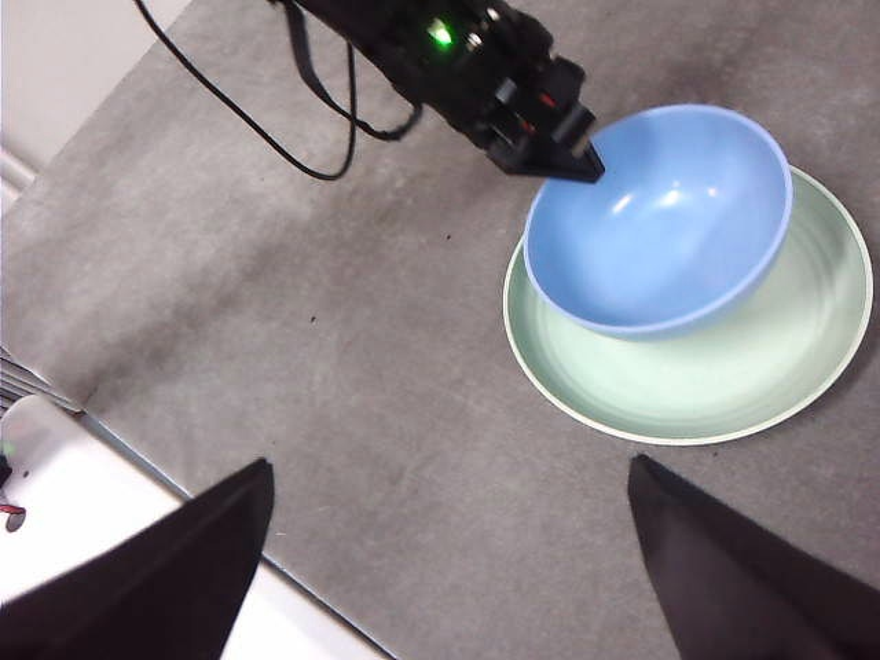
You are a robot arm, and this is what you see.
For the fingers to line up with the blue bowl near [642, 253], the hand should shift 11.8 cm right.
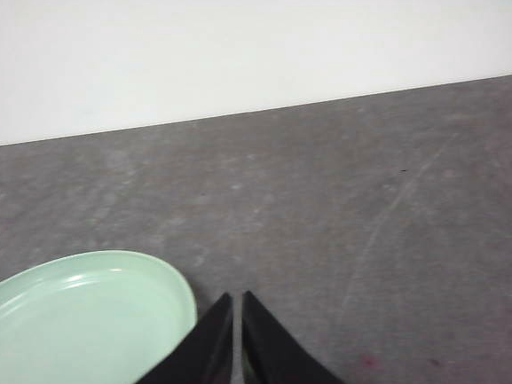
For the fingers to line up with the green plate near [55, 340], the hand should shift 13.4 cm left.
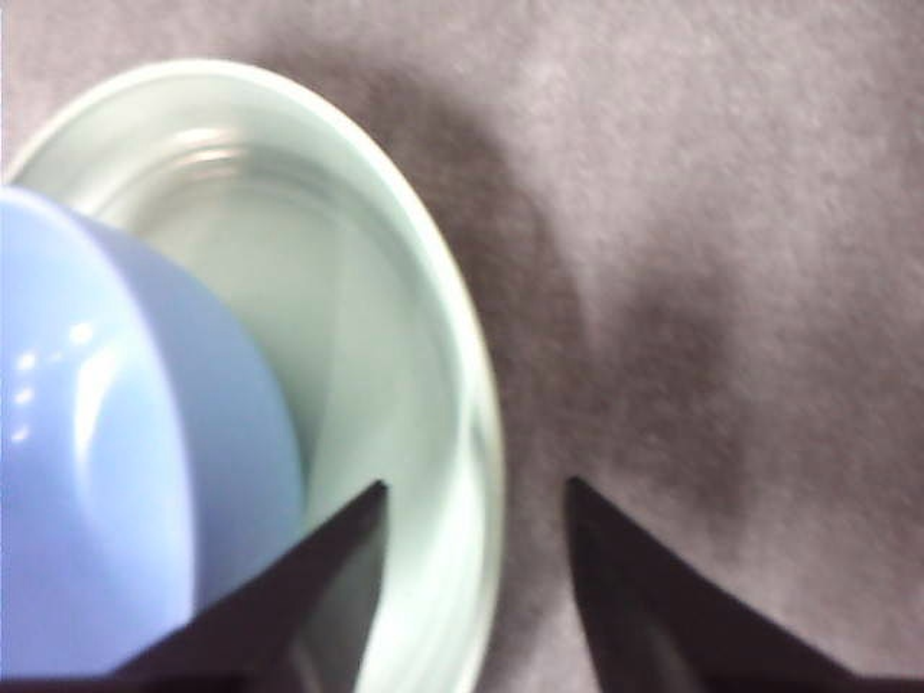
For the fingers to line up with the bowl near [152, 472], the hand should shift 9.1 cm left.
